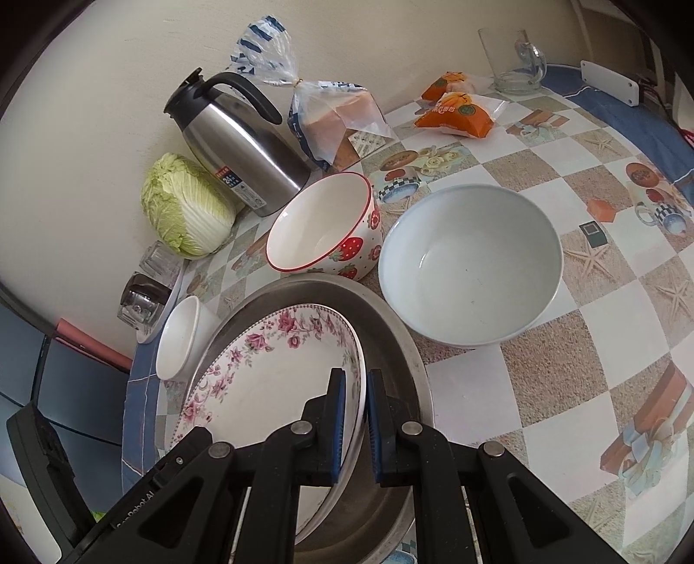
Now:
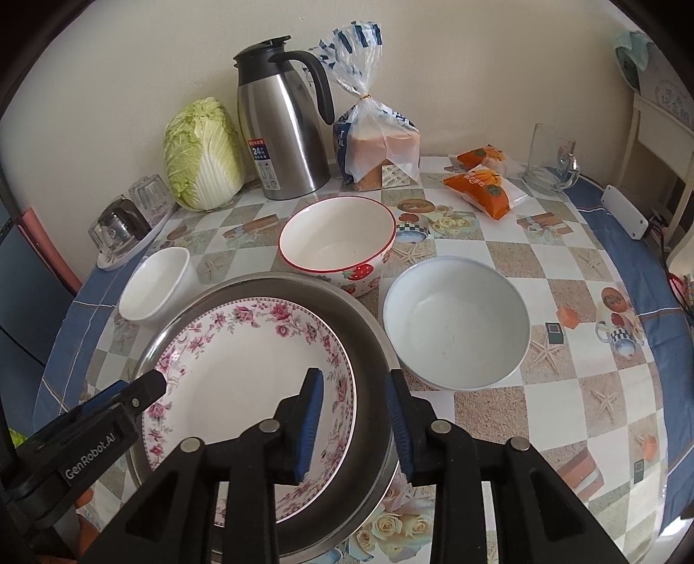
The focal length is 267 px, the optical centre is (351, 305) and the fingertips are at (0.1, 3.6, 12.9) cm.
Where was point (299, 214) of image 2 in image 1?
[279, 219]
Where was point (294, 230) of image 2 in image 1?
[280, 236]
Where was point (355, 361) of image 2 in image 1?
[367, 345]
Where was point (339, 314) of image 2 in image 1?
[341, 302]
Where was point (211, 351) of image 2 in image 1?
[234, 390]
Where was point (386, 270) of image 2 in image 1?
[382, 236]
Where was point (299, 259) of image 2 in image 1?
[292, 262]
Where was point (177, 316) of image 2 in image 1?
[198, 365]
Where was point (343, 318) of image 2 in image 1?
[346, 303]
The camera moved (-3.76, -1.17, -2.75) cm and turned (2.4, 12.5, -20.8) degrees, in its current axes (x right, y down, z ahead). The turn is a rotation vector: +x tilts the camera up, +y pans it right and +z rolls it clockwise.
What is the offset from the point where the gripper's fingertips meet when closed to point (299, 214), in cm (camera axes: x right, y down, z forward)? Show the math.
Same point in image 1: (279, 219)
Lens distortion: small
Corrected for the turn = (279, 219) rotated by (-2.4, -12.5, 20.8) degrees = (251, 193)
Parallax in x = 251 - 299 = -48 px
Pixels from centre = 251 - 351 = -100 px
Depth = (focal length * move right - pixels from centre * move ahead) / parallax = (267 * (-3.76) - (-100) * (-2.75)) / (-48) = (-1003.92 - 275) / (-48) = -1278.92 / (-48) = 26.6 cm
Right of the camera: about -5.5 cm
Down from the camera: about -9.7 cm
Offset = (right, down, depth) - fingertips = (-5.5, -9.7, 26.6) - (0.1, 3.6, 12.9) = (-5.6, -13.3, 13.7) cm
Between the fingers? no
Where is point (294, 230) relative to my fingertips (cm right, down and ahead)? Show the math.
Same point in image 1: (280, 236)
Lens distortion: small
Corrected for the turn = (280, 236) rotated by (-2.4, -12.5, 20.8) degrees = (246, 210)
Parallax in x = 246 - 294 = -48 px
Pixels from centre = 246 - 351 = -105 px
Depth = (focal length * move right - pixels from centre * move ahead) / parallax = (267 * (-3.76) - (-105) * (-2.75)) / (-48) = (-1003.92 - 288.75) / (-48) = -1292.67 / (-48) = 26.9 cm
Right of the camera: about -6.1 cm
Down from the camera: about -8.0 cm
Offset = (right, down, depth) - fingertips = (-6.1, -8.0, 26.9) - (0.1, 3.6, 12.9) = (-6.2, -11.6, 14.0) cm
Between the fingers? no
